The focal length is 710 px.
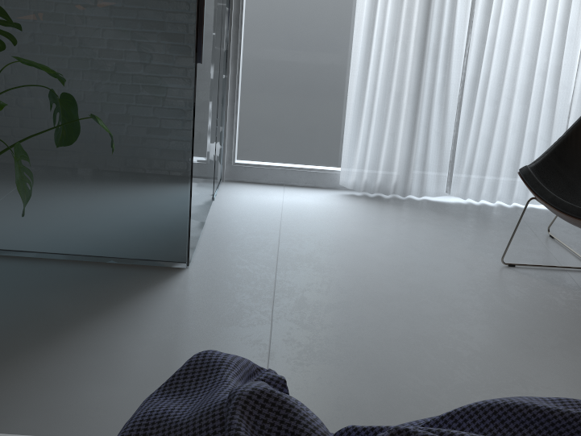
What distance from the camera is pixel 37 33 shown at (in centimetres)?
262

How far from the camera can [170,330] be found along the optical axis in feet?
8.07

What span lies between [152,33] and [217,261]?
0.98 m

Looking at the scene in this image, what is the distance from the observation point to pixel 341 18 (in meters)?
3.79

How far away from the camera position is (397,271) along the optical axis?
3048mm

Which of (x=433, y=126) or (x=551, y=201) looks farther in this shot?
(x=433, y=126)

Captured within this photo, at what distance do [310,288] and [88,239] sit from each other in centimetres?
91

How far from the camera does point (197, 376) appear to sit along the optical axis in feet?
3.78

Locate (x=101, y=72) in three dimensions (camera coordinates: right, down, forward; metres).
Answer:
(-0.71, -0.55, 2.67)

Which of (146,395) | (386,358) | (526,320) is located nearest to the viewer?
(146,395)

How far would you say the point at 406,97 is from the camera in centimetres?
384

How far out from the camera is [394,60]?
371 centimetres

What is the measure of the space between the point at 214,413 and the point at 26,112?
2053 mm

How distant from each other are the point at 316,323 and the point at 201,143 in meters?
0.93

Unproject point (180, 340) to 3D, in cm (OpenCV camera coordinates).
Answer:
(-36, 40, 240)

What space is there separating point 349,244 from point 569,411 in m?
2.25

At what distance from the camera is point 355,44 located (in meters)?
3.71

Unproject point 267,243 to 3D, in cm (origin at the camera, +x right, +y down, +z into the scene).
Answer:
(-10, 11, 323)

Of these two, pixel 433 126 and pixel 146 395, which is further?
pixel 433 126

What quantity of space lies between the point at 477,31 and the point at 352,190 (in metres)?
1.12

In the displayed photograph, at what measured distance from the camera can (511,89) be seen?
148 inches

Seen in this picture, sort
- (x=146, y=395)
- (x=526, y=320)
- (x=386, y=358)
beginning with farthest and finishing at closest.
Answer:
(x=526, y=320) > (x=386, y=358) > (x=146, y=395)

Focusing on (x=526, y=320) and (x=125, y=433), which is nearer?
(x=125, y=433)
